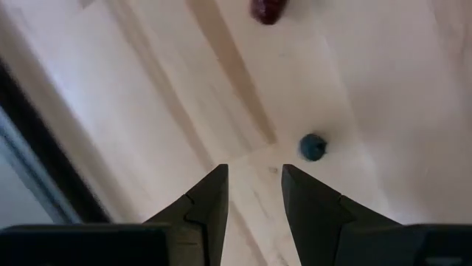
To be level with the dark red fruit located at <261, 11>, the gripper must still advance 24 millimeters.
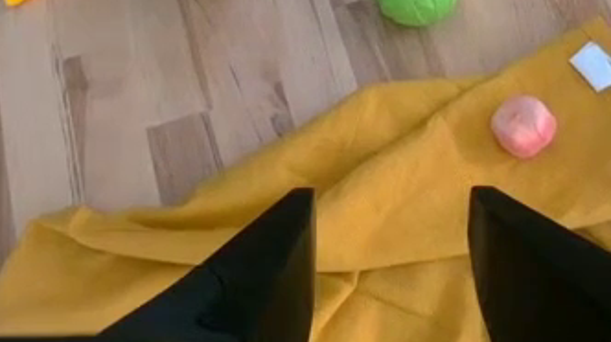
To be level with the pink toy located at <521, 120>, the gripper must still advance 197 millimeters.
